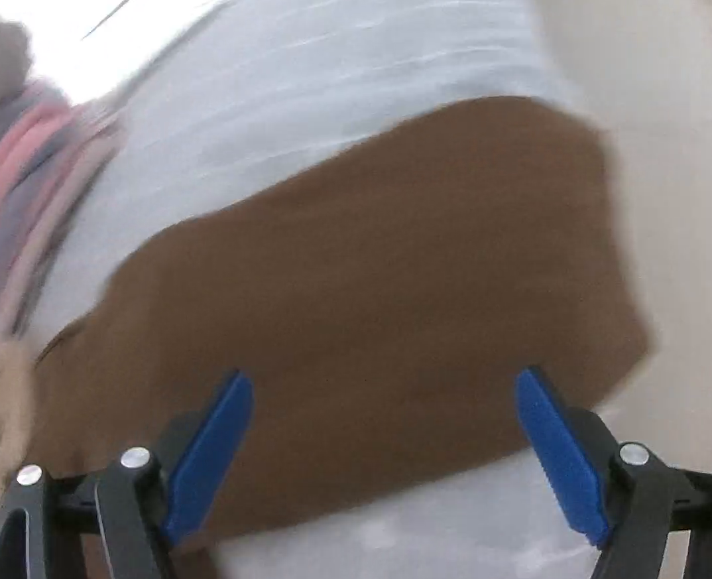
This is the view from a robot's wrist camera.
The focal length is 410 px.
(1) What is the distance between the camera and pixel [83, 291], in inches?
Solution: Roughly 14 inches.
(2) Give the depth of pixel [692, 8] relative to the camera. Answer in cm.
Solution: I'd say 52 centimeters.
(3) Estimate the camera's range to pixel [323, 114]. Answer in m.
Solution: Estimated at 0.27 meters.
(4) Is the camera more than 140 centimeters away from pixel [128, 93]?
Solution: No
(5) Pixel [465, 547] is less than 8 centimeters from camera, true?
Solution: No
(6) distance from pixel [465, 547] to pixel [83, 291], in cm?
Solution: 41 centimeters
